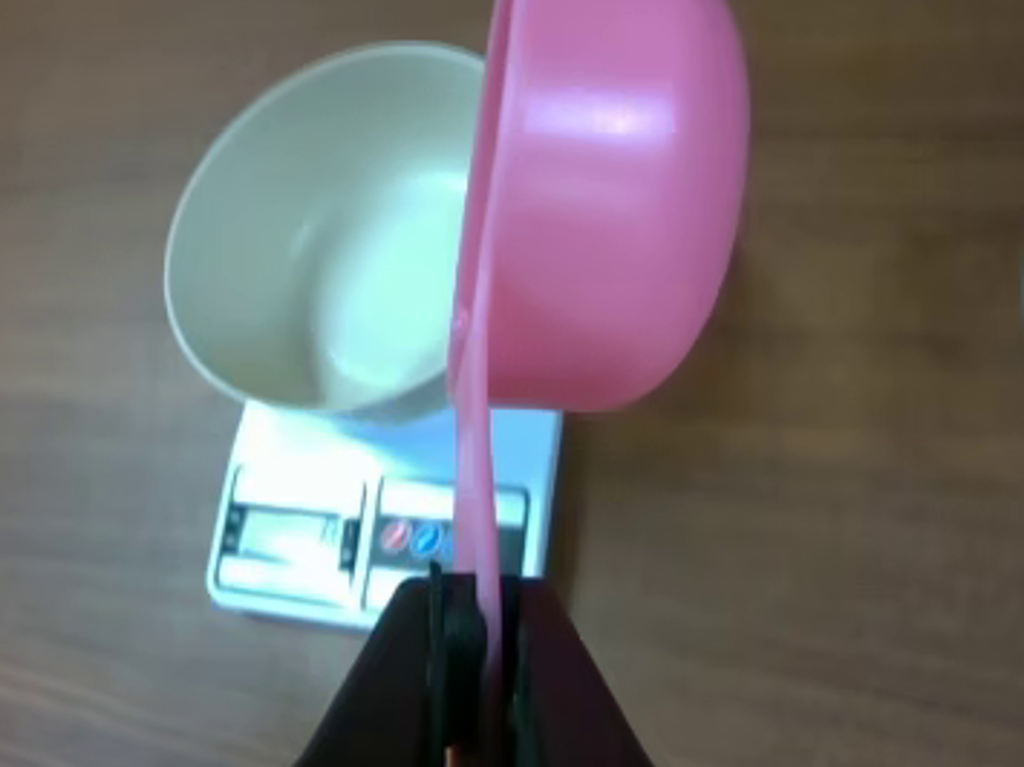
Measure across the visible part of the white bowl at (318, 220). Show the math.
Real span: about 15.4 cm
Edge pixels: (297, 408), (336, 56)
Span in pixels = sqrt((336 - 297)^2 + (408 - 56)^2) = 354 px
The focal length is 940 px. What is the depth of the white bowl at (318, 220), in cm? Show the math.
Depth = focal length * real span / span in pixels = 940 * 15.4 / 354 = 40.9 cm
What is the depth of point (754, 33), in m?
0.476
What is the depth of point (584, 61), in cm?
10.3
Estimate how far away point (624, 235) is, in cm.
10.3
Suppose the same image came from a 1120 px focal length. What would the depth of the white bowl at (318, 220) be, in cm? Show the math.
Depth = focal length * real span / span in pixels = 1120 * 15.4 / 354 = 48.7 cm
